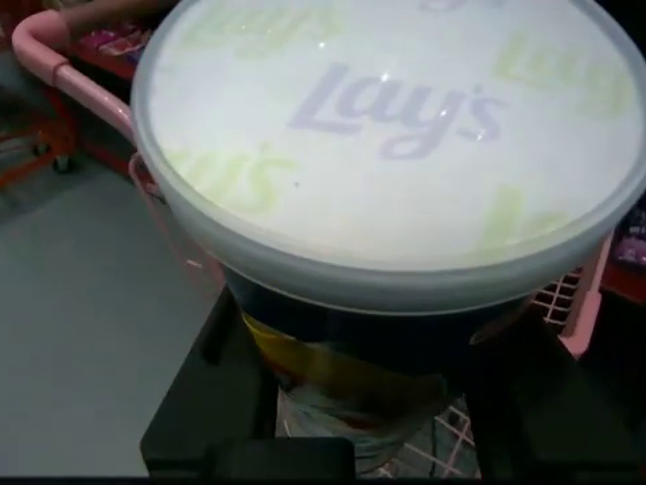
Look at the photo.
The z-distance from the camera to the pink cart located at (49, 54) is 38.8 centimetres.
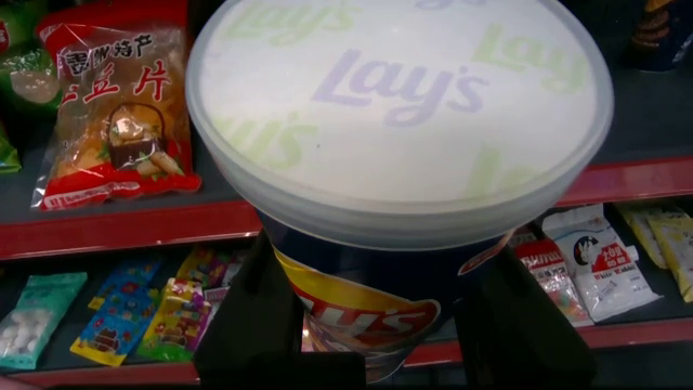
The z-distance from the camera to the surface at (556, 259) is 67.2 centimetres.
